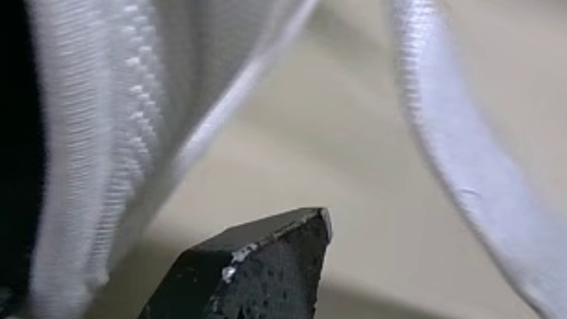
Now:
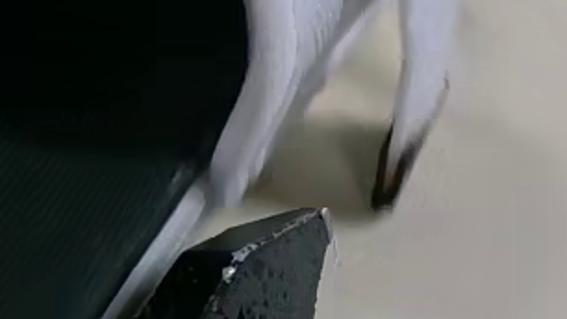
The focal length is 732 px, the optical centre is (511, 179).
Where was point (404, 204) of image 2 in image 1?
hidden
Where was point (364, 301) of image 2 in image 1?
out of view
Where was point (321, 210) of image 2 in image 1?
on the gripper
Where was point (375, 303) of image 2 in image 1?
out of view
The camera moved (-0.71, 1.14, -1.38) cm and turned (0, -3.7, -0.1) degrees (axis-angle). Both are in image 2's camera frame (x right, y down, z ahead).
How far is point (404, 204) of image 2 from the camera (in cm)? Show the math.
Match in image 1: hidden, so can't triangulate
Depth ≈ 11.0 cm
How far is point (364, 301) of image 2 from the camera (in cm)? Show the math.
Match in image 1: out of view, so can't triangulate
Depth ≈ 9.6 cm
